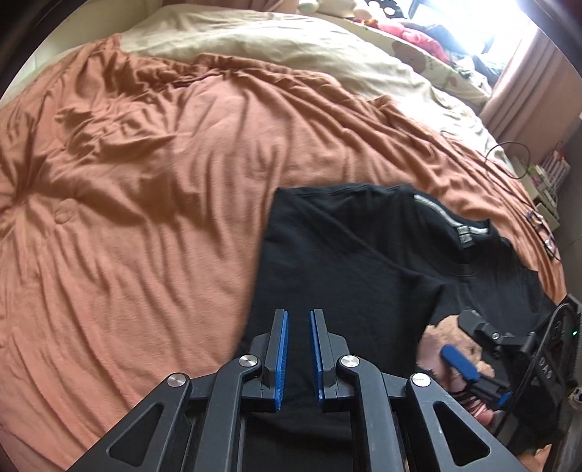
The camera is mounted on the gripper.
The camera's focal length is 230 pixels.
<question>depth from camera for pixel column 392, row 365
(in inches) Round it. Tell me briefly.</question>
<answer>The distance from the camera to pixel column 392, row 365 is 7 in.</answer>
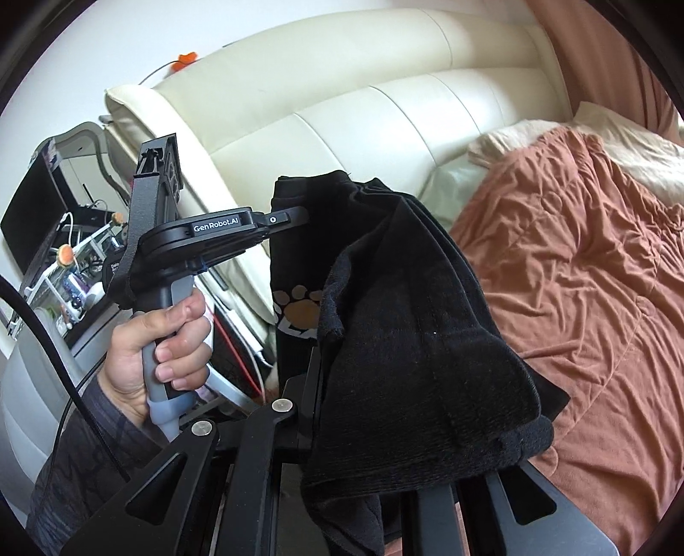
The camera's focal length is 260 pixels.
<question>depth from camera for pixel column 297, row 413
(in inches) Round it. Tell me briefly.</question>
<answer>The distance from the camera to pixel column 297, row 413 is 3 in.</answer>
